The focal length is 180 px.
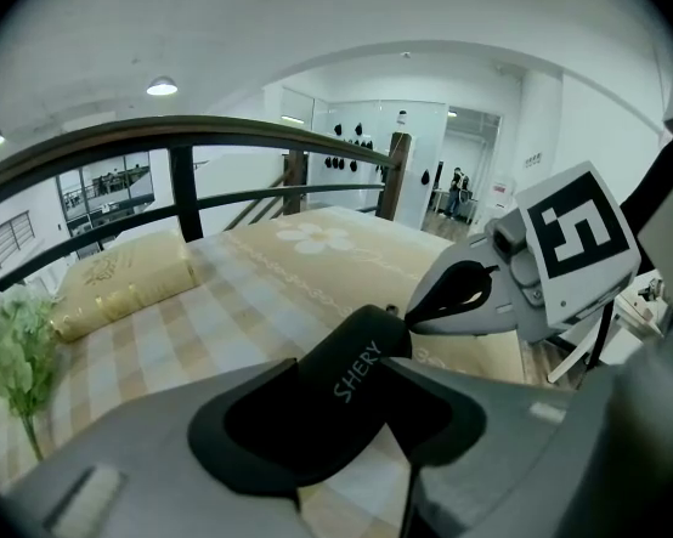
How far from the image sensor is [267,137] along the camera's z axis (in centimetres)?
48.4

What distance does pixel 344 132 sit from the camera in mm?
3390

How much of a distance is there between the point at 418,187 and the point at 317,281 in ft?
11.51

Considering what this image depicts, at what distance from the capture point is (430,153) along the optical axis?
2.68 meters

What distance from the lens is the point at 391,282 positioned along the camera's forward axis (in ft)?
0.94

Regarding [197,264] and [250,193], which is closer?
[197,264]

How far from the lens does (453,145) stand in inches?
137.58

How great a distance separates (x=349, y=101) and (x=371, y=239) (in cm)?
424.7

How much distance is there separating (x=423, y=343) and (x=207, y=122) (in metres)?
0.64

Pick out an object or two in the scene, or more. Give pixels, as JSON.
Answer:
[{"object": "black glasses case", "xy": [357, 364]}]

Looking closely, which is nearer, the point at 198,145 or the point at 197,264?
the point at 197,264

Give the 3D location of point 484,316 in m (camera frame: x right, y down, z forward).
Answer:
(0.117, 0.037, 0.120)

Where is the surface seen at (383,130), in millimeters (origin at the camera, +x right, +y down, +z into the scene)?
(895, -2640, 2946)

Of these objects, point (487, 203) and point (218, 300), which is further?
point (487, 203)

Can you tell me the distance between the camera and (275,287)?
24.3 centimetres

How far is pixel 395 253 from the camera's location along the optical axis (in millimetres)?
388

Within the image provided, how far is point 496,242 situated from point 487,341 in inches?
6.15

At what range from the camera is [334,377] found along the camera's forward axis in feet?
0.32
